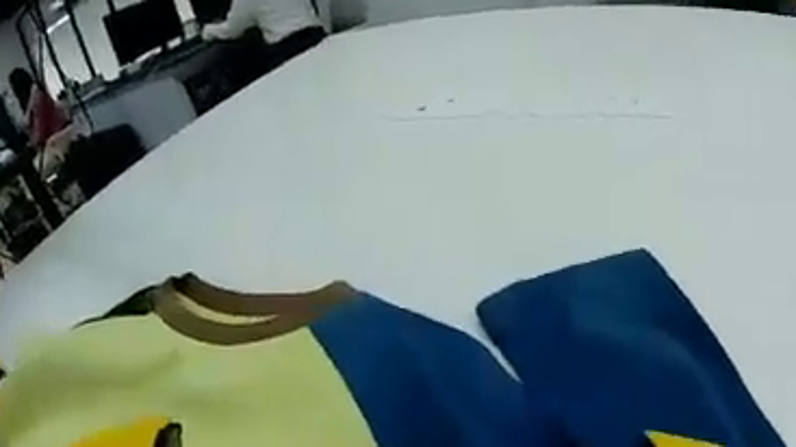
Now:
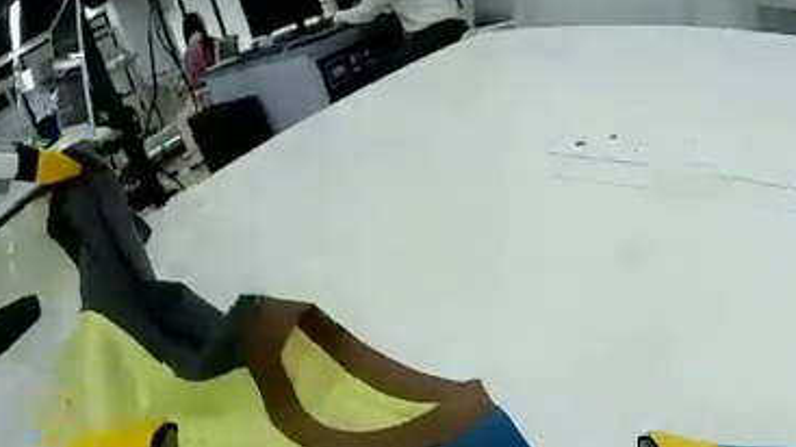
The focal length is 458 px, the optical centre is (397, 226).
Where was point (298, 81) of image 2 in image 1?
[164, 104]
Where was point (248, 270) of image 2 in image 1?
[155, 243]
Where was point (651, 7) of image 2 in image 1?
out of view
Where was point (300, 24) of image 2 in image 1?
[164, 48]
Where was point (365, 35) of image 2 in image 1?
[228, 52]
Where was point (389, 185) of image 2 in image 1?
[265, 161]
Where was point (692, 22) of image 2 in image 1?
[534, 4]
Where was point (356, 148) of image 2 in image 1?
[233, 140]
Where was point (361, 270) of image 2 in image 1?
[251, 222]
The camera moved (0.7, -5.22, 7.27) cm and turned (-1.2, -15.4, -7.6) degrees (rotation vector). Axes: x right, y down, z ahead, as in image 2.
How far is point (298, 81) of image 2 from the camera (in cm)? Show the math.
Match in image 1: (164, 104)
Lens distortion: too large to triangulate
Depth by eye ≈ 217.6 cm
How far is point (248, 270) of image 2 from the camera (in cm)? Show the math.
Match in image 1: (155, 243)
Lens distortion: too large to triangulate
Depth by eye ≈ 37.0 cm
